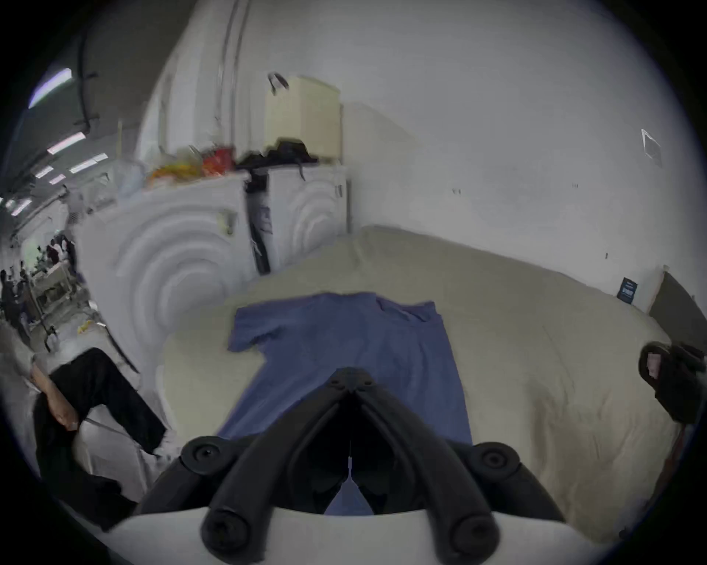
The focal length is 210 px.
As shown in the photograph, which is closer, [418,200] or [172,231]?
[172,231]

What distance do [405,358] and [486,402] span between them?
0.165 m

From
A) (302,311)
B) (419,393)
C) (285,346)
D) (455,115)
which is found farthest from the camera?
(455,115)

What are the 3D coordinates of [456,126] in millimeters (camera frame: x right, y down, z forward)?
(511, -787, 768)

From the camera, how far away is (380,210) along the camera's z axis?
1189 millimetres

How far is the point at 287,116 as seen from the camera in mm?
736

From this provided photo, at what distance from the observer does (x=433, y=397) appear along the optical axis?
11.13 inches

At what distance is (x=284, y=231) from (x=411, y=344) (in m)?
0.638

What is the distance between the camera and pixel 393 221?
3.862ft

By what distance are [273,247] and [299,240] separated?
14.0cm

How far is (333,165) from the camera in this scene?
0.929 meters

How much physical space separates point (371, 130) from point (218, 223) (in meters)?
0.980

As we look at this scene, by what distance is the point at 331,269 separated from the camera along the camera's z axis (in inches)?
25.81

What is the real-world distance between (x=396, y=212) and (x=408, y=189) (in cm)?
15.4

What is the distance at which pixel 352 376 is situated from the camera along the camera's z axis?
0.329 ft

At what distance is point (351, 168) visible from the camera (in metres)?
1.163

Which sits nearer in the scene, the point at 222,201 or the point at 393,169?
the point at 222,201

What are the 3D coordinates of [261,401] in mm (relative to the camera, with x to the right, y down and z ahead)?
(-142, 182, 268)

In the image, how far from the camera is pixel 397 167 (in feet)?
3.371

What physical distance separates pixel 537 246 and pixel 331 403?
1.214 m

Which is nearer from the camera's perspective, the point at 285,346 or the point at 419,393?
the point at 419,393

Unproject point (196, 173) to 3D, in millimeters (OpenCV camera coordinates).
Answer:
(-513, -356, 488)

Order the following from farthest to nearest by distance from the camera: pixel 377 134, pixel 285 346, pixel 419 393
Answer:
pixel 377 134
pixel 285 346
pixel 419 393
